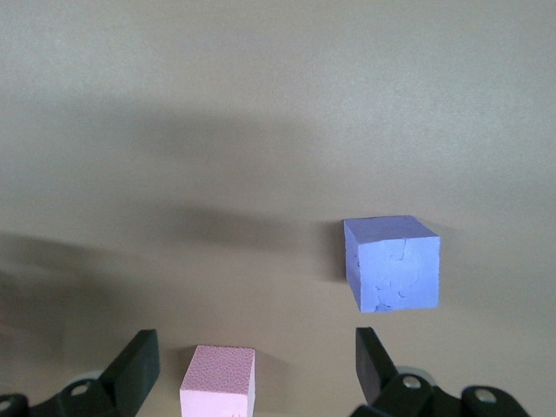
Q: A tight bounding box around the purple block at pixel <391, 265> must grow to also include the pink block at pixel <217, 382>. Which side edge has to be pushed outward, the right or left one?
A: left
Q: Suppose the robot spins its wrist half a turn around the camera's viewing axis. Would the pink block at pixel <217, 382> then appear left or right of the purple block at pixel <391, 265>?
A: right
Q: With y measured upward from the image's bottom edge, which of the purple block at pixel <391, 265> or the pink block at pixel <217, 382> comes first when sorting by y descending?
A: the purple block
